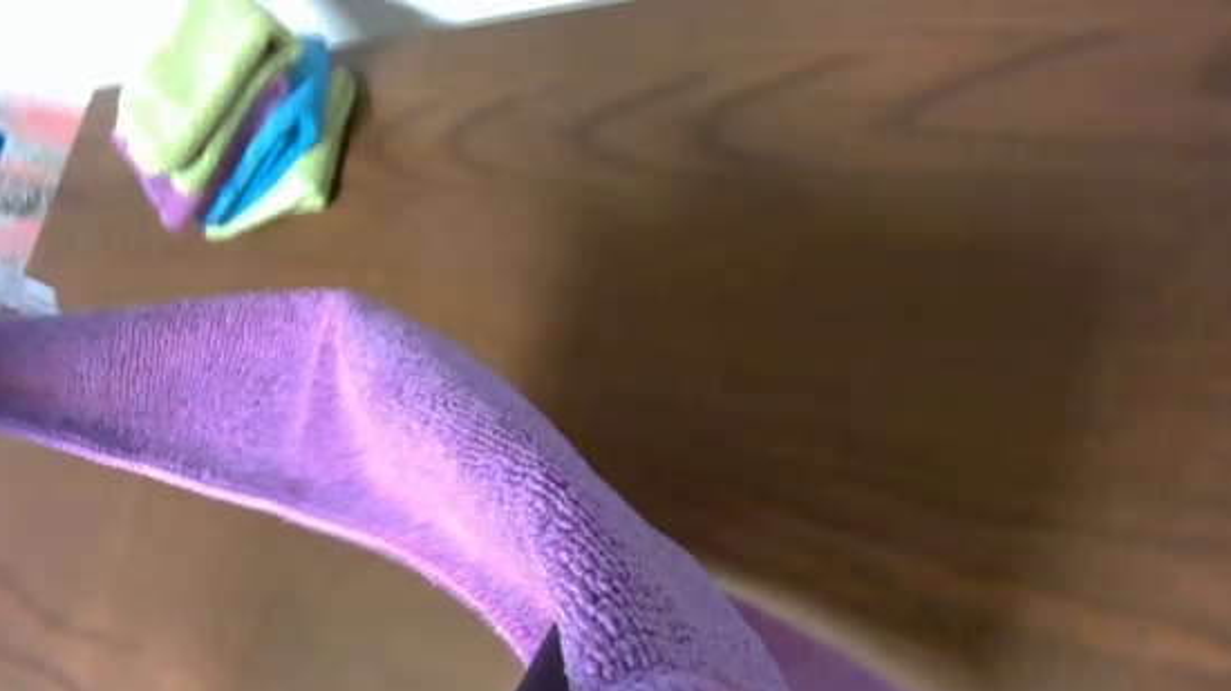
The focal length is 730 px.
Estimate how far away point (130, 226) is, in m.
0.739
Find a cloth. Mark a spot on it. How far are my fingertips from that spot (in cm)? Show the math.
Where the fingertips would meet: at (591, 666), depth ≈ 9.5 cm
Cloth: at (289, 133), depth ≈ 56.3 cm
Forward = object depth − fingertip depth = 56.3 − 9.5 = 46.8 cm
Right of the fingertips ≈ -23.6 cm
Down from the fingertips ≈ -24.3 cm
Straight-line distance = √(forward² + right² + down²) = √(46.8² + (-23.6)² + (-24.3)²) = 57.8 cm
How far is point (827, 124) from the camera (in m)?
0.397
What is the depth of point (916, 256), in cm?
35.8
